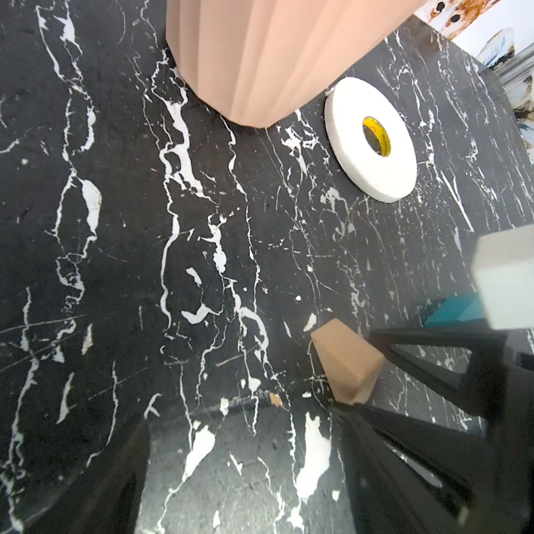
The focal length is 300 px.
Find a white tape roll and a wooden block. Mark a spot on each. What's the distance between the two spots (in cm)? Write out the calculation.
White tape roll: at (358, 108), depth ≈ 28.5 cm
Wooden block: at (352, 360), depth ≈ 18.4 cm
Offset across the image ≈ 19.7 cm
Depth offset = 28.5 − 18.4 = 10.1 cm
Distance = √(offset across the image² + depth offset²) = √(19.7² + 10.1²) = 22.1 cm
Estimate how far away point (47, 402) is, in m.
0.125
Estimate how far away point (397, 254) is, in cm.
27.4
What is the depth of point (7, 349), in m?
0.123
